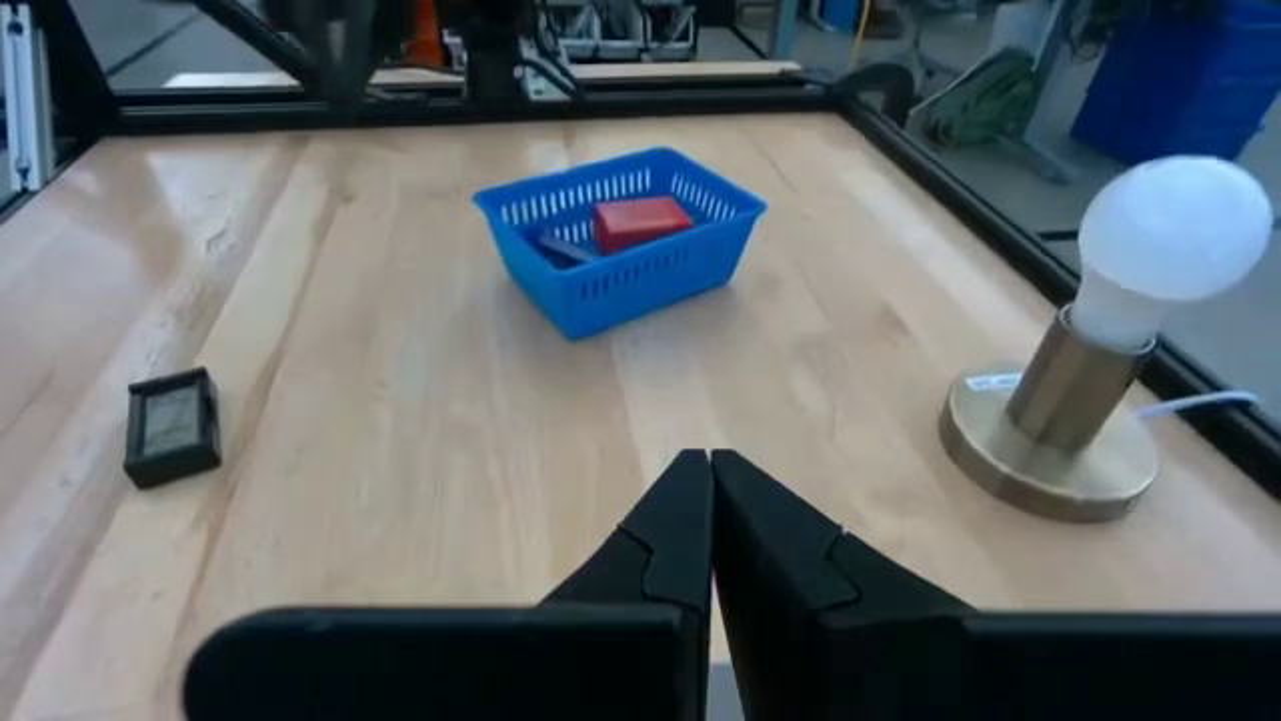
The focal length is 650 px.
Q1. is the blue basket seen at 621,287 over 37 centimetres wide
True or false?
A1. False

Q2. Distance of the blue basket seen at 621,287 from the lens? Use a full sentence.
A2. Seen from the camera, the blue basket seen at 621,287 lies at a depth of 37.3 centimetres.

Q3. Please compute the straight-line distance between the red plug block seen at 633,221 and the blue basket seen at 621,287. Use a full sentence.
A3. The red plug block seen at 633,221 and the blue basket seen at 621,287 sit about 5.4 centimetres from each other.

